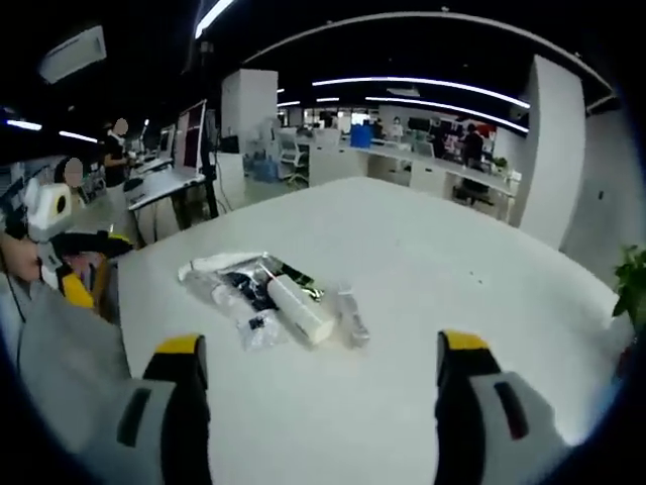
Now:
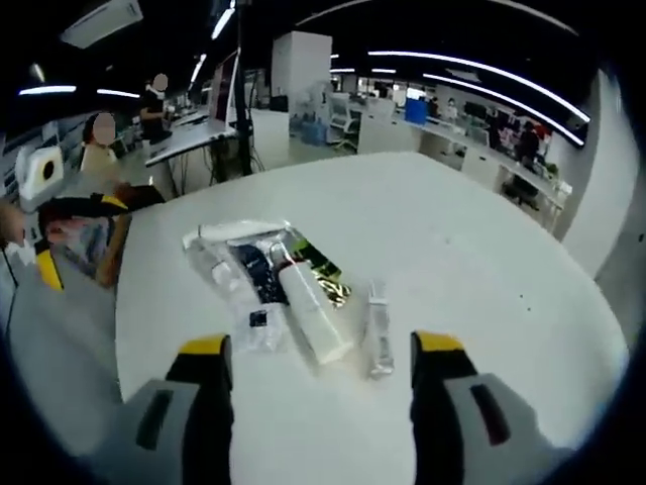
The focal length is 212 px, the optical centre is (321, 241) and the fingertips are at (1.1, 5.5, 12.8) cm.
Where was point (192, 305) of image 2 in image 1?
[198, 323]
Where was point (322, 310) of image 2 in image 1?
[305, 306]
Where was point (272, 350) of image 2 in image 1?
[272, 343]
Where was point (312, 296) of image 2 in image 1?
[294, 297]
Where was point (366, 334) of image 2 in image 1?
[342, 316]
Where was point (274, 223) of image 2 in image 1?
[251, 252]
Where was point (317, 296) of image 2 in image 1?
[298, 296]
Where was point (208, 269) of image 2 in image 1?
[207, 292]
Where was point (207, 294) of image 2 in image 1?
[209, 313]
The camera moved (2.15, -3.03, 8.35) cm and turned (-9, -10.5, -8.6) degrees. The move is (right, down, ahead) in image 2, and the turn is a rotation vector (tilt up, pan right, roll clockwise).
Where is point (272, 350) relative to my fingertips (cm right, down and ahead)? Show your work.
Same point in image 1: (272, 343)
Lens distortion: significant, but it mostly cancels in the depth
Corrected for the turn = (272, 343) rotated by (9, 10.5, 8.6) degrees = (302, 298)
Disparity in y = 298 − 350 = -52 px
Pixels from centre = 298 − 241 = 57 px
Depth = (focal length × move down − pixels from centre × move ahead) / disparity = (212 × (-3.03) − 57 × 8.35) / (-52) = (-642.36 − 475.95) / (-52) = -1118.31 / (-52) = 21.5 cm
Right of the camera ≈ -5.7 cm
Down from the camera ≈ 12.5 cm
From the fingertips = (right, down, depth) − fingertips = (-5.7, 12.5, 21.5) − (1.1, 5.5, 12.8) = (-6.8, 7.0, 8.7) cm
Between the fingers? no
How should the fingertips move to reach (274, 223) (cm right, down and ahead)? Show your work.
Same point in image 1: (251, 252)
Lens distortion: small
Corrected for the turn = (251, 252) rotated by (9, 10.5, 8.6) degrees = (293, 211)
Disparity in x = 293 − 274 = 19 px
Pixels from centre = 293 − 321 = -28 px
Depth = (focal length × move right − pixels from centre × move ahead) / disparity = (212 × 2.15 − (-28) × 8.35) / 19 = (455.8 − (-233.8)) / 19 = 689.6 / 19 = 36.3 cm
Right of the camera ≈ -8.3 cm
Down from the camera ≈ -3.0 cm
From the fingertips = (right, down, depth) − fingertips = (-8.3, -3.0, 36.3) − (1.1, 5.5, 12.8) = (-9.4, -8.5, 23.5) cm
Between the fingers? no
